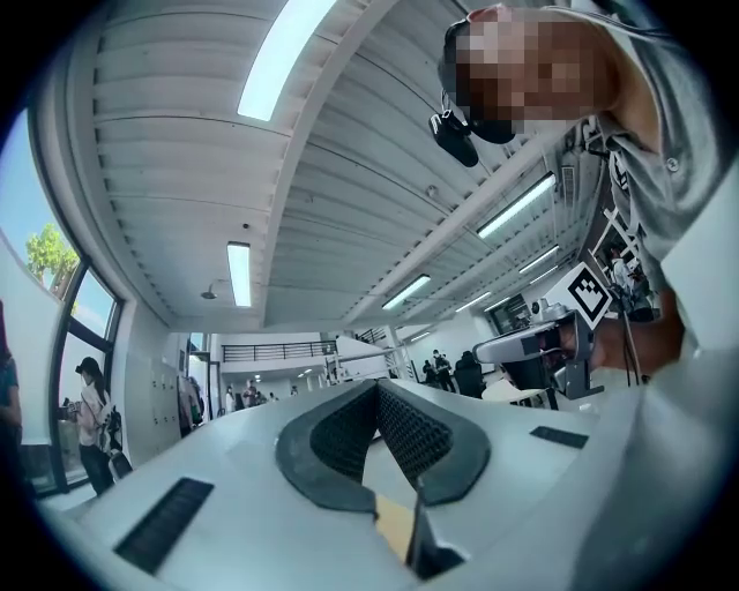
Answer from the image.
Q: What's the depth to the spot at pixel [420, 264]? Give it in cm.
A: I'd say 308 cm.
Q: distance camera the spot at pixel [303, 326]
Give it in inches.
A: Depth: 149 in.
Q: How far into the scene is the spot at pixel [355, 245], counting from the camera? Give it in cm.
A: Its depth is about 223 cm.
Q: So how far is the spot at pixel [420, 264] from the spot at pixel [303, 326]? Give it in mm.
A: Just about 2862 mm.
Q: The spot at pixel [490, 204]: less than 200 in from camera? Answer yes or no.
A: yes
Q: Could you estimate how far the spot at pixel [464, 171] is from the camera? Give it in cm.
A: Approximately 156 cm.
